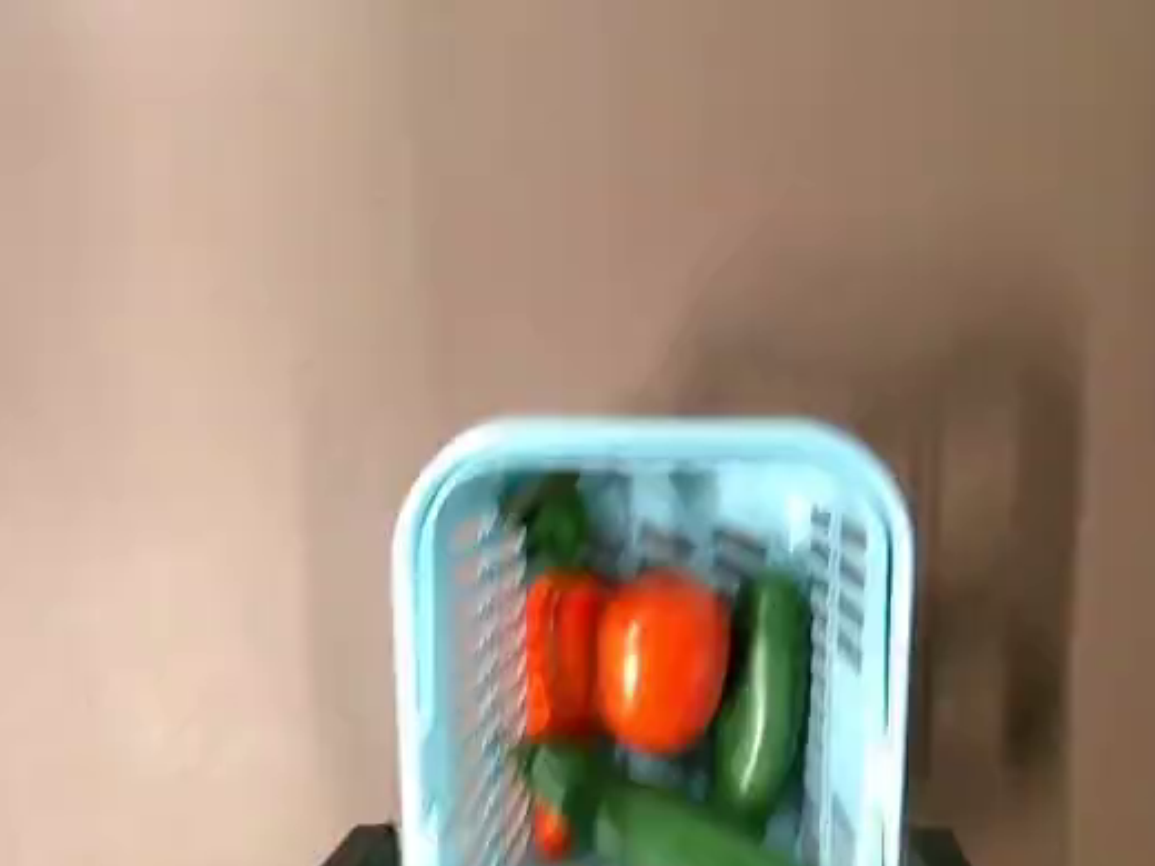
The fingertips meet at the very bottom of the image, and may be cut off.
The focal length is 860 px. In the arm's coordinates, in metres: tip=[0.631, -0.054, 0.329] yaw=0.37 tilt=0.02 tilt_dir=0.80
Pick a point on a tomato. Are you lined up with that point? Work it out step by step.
Tomato: pixel (663, 642)
Where the gripper would land: (681, 583)
Gap right in the image ~ -0.009 m
Gap up in the image ~ -0.026 m
Image right, in the arm's axes = (cos(yaw), sin(yaw)) = (cos(0.37), sin(0.37)) = (0.932, 0.362)
Image up, in the arm's axes = (-sin(yaw), cos(yaw)) = (-0.362, 0.932)
Move = gap right * image right + gap up * image up = -0.009 * (0.932, 0.362) + (-0.026) * (-0.362, 0.932) = (0.001, -0.027) m
Goal = tip + move = (0.631, -0.054) + (0.001, -0.027) = (0.632, -0.081) m
Length of the move = sqrt(0.001**2 + (-0.027)**2) = 0.027 m
Lined up (within 0.02 m)? 0.027 >= 0.02, so no
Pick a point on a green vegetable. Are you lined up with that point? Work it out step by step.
Green vegetable: pixel (707, 864)
Where the gripper would land: (681, 583)
Gap right in the image ~ 0.011 m
Gap up in the image ~ -0.137 m
Image right, in the arm's axes = (cos(yaw), sin(yaw)) = (cos(0.37), sin(0.37)) = (0.932, 0.362)
Image up, in the arm's axes = (-sin(yaw), cos(yaw)) = (-0.362, 0.932)
Move = gap right * image right + gap up * image up = 0.011 * (0.932, 0.362) + (-0.137) * (-0.362, 0.932) = (0.060, -0.124) m
Goal = tip + move = (0.631, -0.054) + (0.060, -0.124) = (0.691, -0.178) m
Length of the move = sqrt(0.060**2 + (-0.124)**2) = 0.138 m
Lined up (within 0.02 m)? 0.138 >= 0.02, so no
